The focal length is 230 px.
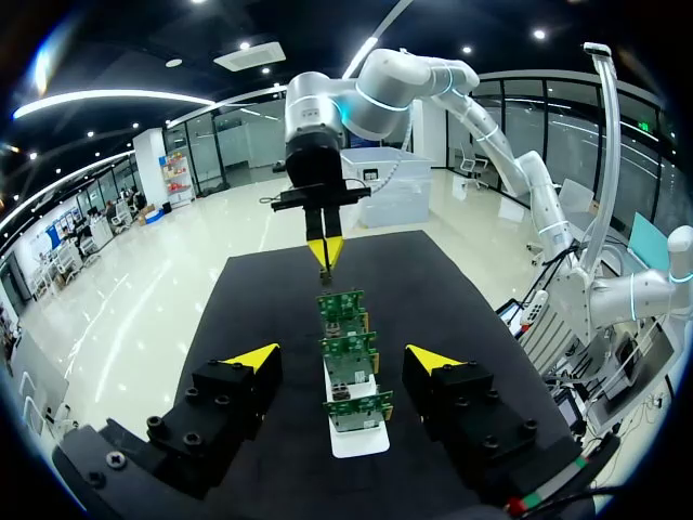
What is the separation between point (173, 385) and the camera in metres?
1.026

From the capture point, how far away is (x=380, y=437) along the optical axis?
0.832ft

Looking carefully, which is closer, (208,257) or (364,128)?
(364,128)

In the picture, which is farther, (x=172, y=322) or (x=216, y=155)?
(x=216, y=155)

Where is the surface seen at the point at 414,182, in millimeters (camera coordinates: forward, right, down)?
(2399, 742, -918)

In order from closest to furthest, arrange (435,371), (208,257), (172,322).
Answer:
(435,371) < (172,322) < (208,257)

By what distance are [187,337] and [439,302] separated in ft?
5.892

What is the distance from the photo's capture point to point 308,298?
1.736 ft

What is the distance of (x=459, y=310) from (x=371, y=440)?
329mm

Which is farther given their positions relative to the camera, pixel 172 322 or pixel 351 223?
pixel 351 223

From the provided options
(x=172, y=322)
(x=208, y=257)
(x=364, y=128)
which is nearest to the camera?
(x=364, y=128)

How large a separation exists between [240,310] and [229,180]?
566.1 centimetres

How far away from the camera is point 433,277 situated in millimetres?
561

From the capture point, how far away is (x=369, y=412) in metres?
0.205

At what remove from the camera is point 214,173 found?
4930 millimetres

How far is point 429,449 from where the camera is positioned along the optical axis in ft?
0.746

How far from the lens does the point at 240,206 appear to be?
387.6 cm

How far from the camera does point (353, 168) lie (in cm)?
230.5

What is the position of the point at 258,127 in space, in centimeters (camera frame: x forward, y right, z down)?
(463.9, -225.8, -340.2)

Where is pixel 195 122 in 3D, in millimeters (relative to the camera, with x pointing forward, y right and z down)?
(4119, -4024, -3692)

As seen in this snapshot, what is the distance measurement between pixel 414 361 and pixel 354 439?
0.874ft

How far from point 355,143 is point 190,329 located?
4785mm

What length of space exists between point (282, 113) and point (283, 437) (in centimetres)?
606.1
